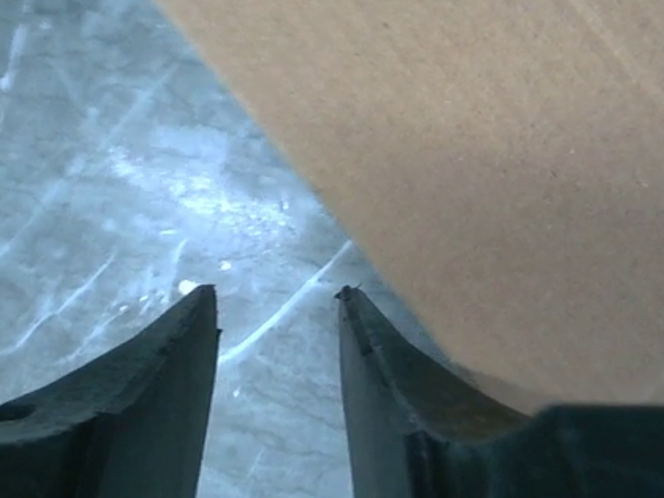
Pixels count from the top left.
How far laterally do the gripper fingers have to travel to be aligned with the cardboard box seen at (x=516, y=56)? 0.064 meters right.
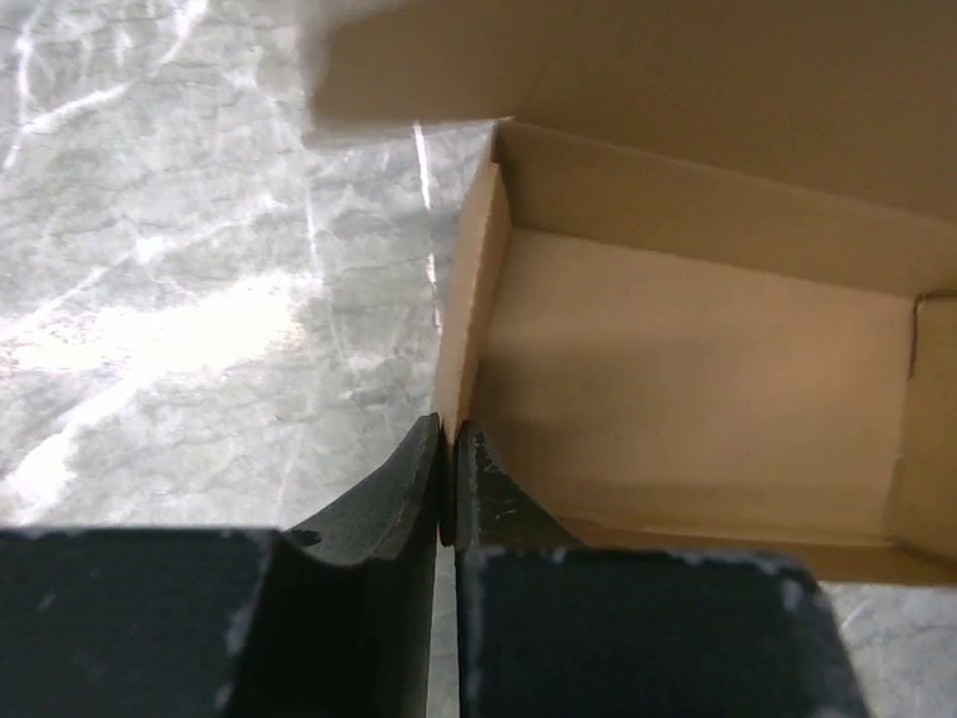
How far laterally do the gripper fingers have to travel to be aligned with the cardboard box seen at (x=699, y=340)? 0.081 meters right.
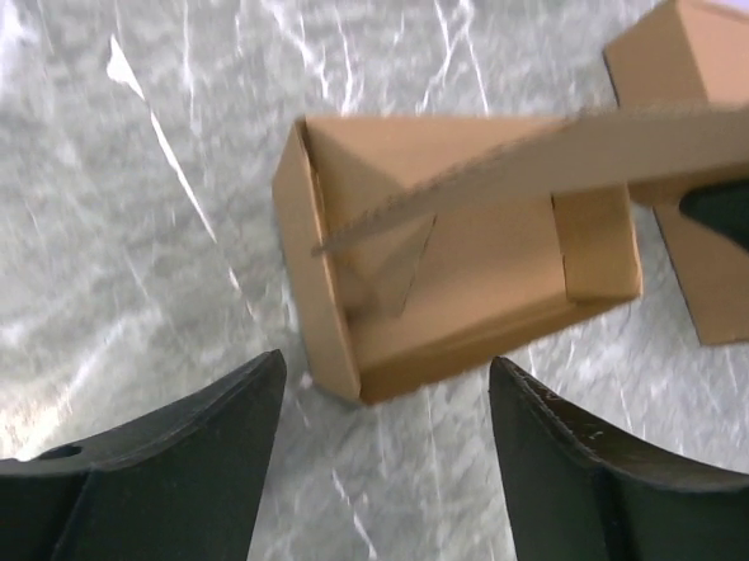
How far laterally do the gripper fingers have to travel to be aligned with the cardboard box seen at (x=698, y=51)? 0.218 meters right.
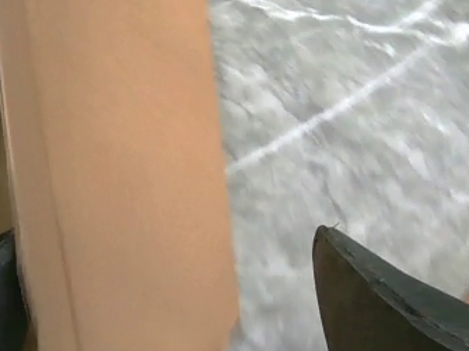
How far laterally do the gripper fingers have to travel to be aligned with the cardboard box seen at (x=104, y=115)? 0.028 meters left.
